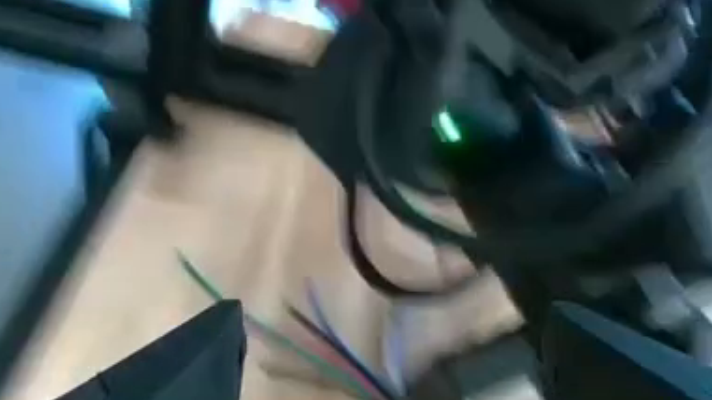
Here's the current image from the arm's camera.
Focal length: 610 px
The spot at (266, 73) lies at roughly 44.6 centimeters from the camera.
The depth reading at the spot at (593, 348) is 8.8 centimeters.
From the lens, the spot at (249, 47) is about 45.9 centimeters away.
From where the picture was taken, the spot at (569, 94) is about 21.8 centimeters away.
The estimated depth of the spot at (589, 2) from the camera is 21.2 centimeters.
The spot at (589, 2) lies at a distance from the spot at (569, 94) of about 3.1 centimeters.
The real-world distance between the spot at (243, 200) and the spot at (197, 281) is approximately 7.0 centimeters.
